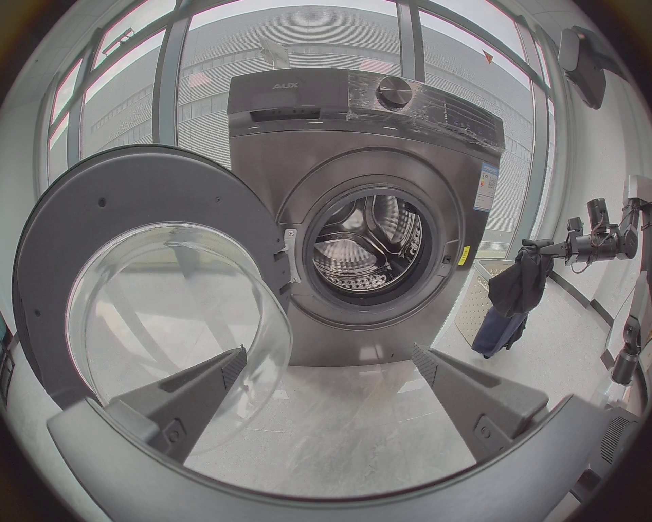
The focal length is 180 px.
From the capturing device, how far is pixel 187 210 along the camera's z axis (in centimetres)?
16.1

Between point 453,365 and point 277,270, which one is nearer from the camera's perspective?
point 453,365

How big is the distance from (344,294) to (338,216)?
0.272 metres

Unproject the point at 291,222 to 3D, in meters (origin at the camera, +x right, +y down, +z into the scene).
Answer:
(-0.068, -0.077, 0.346)

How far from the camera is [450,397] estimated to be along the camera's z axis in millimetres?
56

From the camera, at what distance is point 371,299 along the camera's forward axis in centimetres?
48.7

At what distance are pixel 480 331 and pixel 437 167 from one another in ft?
2.213

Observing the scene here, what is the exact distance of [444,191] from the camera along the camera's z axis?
0.311 meters

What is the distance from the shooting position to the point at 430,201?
327 mm

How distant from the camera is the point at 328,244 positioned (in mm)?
686

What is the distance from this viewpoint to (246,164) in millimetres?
280

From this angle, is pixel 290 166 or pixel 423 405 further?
pixel 423 405

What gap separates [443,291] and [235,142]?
0.602m

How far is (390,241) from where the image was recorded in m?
0.691

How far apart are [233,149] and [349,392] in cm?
74.8

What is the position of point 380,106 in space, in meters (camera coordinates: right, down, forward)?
(0.094, -0.259, 0.229)

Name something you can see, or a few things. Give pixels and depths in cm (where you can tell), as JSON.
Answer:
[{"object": "basket", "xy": [474, 306], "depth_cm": 63.0}, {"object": "blue garment", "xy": [497, 334]}]

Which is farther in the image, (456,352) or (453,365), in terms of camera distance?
(456,352)
